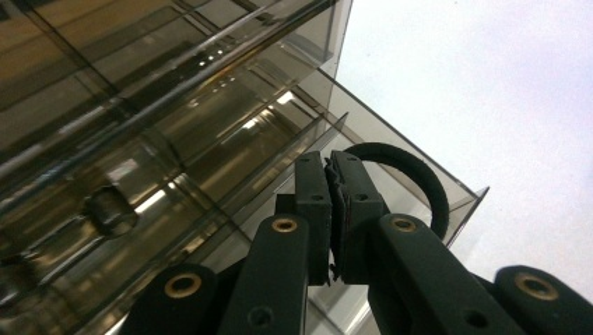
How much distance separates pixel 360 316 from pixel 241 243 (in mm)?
70

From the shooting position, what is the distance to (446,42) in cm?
24.8

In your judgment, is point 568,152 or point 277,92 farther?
point 568,152

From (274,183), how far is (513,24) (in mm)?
259

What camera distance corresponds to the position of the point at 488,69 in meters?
0.237

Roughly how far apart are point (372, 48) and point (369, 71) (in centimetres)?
2.7

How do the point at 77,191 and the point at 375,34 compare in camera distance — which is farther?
the point at 375,34

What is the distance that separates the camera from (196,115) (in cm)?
9.0

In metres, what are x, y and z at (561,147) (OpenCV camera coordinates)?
(0.181, -0.014, 0.206)

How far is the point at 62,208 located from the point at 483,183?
0.209 m

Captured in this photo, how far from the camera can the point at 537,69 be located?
23.9cm

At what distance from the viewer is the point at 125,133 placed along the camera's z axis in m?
0.073

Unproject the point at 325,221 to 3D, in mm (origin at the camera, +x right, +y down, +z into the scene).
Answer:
(7, 14, 78)

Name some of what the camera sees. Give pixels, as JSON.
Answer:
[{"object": "open drawer", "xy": [211, 159]}, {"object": "black hair tie", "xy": [411, 168]}]

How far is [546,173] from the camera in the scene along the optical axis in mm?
195

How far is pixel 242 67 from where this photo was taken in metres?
0.091

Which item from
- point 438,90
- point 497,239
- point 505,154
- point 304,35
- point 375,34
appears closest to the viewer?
point 304,35

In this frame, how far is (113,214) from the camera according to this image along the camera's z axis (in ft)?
0.253
